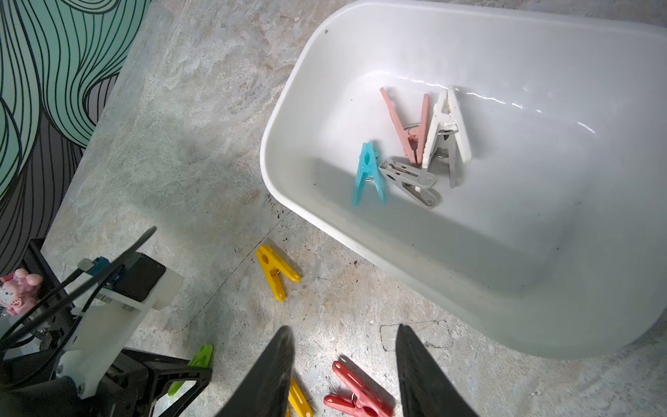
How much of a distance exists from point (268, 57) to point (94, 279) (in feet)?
0.916

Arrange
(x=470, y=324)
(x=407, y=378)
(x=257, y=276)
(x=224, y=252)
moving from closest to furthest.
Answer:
(x=407, y=378), (x=470, y=324), (x=257, y=276), (x=224, y=252)

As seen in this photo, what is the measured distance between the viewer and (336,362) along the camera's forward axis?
201 millimetres

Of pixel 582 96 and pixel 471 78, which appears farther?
pixel 471 78

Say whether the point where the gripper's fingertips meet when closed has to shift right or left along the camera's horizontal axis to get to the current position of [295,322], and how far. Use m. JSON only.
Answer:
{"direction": "left", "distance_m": 0.042}

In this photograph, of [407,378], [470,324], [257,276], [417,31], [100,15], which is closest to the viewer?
[407,378]

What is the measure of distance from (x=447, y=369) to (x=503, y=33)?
22.0cm

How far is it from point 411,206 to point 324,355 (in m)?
0.145

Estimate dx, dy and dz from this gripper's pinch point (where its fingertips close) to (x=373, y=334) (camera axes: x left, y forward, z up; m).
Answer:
(-0.029, 0.102, -0.051)

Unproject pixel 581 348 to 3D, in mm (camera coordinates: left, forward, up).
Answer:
(-110, 106, -61)

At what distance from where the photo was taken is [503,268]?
0.172m

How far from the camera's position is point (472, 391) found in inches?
6.58

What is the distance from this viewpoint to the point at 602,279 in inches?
5.07

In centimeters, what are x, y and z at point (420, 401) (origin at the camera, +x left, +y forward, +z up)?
(-2.4, 6.8, -5.3)

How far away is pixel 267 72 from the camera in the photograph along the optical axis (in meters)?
0.300

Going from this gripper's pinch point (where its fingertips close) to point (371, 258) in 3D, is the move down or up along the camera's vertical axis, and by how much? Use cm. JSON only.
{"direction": "up", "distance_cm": 2.1}

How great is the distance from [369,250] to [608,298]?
0.397 ft

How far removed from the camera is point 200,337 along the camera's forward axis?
10.31 inches

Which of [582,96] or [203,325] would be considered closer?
[582,96]

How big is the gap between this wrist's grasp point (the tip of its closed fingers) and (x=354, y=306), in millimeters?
118

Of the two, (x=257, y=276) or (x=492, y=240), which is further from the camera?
(x=257, y=276)

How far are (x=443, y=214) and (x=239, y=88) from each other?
293mm

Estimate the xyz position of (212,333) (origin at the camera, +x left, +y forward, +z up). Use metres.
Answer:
(0.138, 0.256, -0.130)

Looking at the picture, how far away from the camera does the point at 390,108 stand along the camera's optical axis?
8.55 inches

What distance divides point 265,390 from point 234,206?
0.793 ft

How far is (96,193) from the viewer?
1.301ft

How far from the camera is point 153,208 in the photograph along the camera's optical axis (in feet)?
1.092
